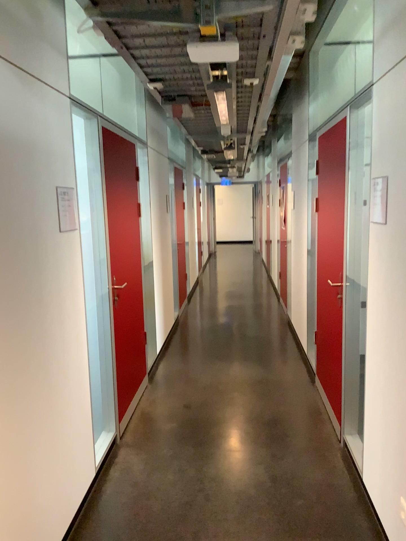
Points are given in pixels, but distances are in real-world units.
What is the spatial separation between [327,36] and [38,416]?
12.4 ft

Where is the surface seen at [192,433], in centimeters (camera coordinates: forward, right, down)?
(317, -7, 119)

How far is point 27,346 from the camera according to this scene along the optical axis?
5.82 feet

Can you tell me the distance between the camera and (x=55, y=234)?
2061mm

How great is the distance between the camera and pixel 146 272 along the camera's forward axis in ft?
13.4

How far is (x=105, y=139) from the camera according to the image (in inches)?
118

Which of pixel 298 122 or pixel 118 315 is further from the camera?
pixel 298 122

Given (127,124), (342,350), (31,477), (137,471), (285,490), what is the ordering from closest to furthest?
(31,477) < (285,490) < (137,471) < (342,350) < (127,124)

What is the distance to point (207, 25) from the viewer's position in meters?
1.65

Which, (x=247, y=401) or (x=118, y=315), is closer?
(x=118, y=315)

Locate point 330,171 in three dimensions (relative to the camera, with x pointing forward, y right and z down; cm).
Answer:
(311, 88, -64)

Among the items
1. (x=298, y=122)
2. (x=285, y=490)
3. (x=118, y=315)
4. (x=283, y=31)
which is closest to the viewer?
(x=283, y=31)

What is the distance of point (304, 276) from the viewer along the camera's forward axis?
14.3 ft

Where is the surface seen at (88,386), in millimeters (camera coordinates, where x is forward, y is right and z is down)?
(2637, -662, 715)

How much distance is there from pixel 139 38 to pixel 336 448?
2644 mm

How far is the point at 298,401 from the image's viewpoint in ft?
11.8

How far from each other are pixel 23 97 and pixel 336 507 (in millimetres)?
2475

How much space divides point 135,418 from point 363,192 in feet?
7.50

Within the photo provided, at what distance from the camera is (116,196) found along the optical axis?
3.16m

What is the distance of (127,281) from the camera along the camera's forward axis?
334 centimetres

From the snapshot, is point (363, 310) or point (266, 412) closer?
point (363, 310)

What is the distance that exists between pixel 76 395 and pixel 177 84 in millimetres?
1828

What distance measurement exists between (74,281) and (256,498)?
1530 millimetres
